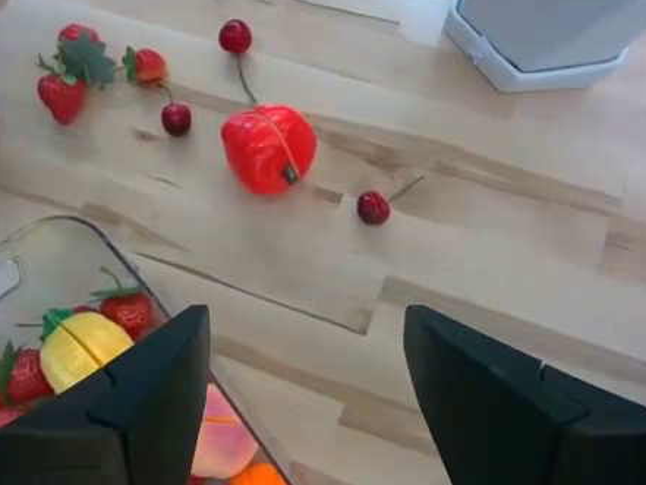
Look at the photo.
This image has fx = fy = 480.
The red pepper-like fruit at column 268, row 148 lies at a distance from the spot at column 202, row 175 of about 7.0 centimeters.
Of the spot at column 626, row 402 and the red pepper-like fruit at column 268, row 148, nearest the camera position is the spot at column 626, row 402.
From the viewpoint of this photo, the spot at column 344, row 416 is 30.2 centimeters away.
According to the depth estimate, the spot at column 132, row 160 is 34.1 centimeters from the camera.
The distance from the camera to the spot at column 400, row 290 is 32.2 centimeters.
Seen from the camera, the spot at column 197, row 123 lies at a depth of 34.9 centimeters.
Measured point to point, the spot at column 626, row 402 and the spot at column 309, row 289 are 25.7 centimeters apart.
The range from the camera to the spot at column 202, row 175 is 33.9 centimeters.
